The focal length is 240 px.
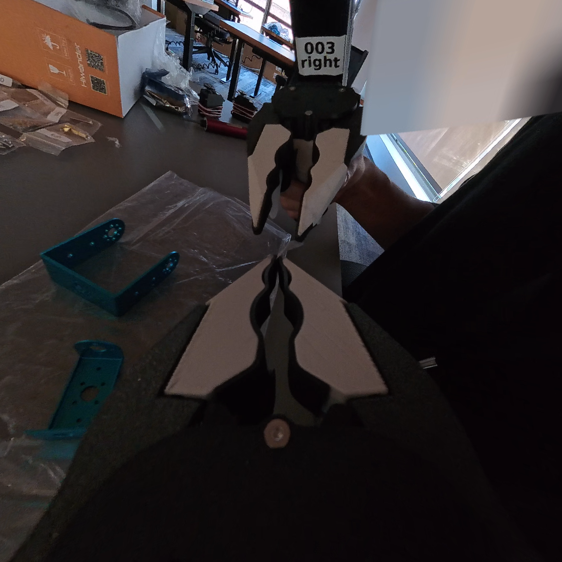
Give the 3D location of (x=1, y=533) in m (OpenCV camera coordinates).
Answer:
(-0.115, 0.104, 0.097)

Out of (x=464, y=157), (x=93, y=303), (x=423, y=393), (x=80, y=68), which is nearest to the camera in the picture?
(x=423, y=393)

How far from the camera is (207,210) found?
279 millimetres

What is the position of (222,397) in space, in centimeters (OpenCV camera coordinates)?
(-1.6, 3.2, 6.4)

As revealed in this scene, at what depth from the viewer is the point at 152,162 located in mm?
296

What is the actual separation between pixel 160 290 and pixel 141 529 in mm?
174

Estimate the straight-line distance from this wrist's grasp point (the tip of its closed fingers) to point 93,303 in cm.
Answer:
13.6

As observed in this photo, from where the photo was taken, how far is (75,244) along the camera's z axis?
0.17m

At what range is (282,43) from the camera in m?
3.03

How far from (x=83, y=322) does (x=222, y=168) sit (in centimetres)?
28.0

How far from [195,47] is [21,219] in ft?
15.65

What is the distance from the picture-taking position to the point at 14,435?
115 millimetres

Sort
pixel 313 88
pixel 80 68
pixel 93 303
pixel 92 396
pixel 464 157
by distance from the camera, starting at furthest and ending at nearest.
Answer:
pixel 464 157 > pixel 80 68 > pixel 313 88 > pixel 93 303 > pixel 92 396

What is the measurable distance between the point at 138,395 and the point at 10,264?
0.598ft

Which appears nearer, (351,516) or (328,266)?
(351,516)

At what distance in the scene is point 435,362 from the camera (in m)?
0.19

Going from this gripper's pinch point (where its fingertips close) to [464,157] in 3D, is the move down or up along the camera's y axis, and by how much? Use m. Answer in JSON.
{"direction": "up", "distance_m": 1.090}

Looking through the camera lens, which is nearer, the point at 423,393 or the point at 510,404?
the point at 423,393

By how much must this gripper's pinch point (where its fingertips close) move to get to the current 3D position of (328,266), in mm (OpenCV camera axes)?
(62, -4, 152)

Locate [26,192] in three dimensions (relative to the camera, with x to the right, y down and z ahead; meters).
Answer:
(-0.217, -0.076, 0.201)

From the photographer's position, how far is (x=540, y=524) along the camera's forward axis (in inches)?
5.02

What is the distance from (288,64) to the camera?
1806mm

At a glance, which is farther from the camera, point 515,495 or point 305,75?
point 305,75

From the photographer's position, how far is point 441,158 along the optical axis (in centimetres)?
239.8

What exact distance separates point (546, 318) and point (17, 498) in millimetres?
296

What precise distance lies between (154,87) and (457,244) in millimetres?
500

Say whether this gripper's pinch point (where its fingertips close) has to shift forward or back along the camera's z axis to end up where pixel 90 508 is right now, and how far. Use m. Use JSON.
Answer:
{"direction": "back", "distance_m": 0.111}
